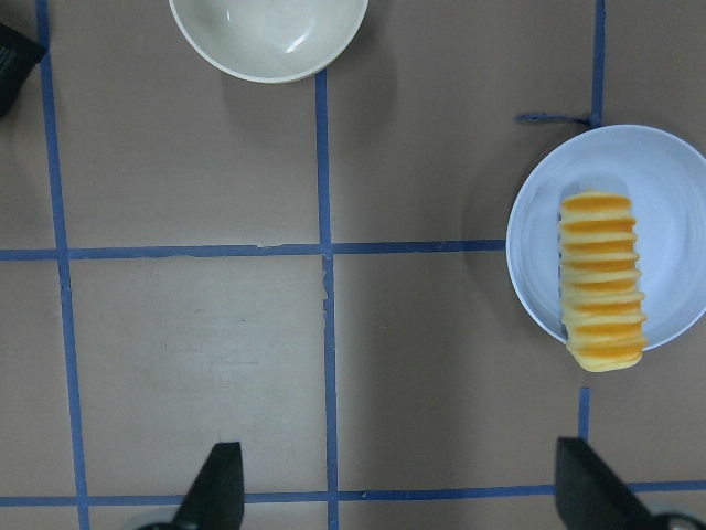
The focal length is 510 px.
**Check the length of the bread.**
Around 5.8 inches long.

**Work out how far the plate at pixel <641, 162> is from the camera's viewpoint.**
The depth is 17.9 inches.

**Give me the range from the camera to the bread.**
Around 16.3 inches.

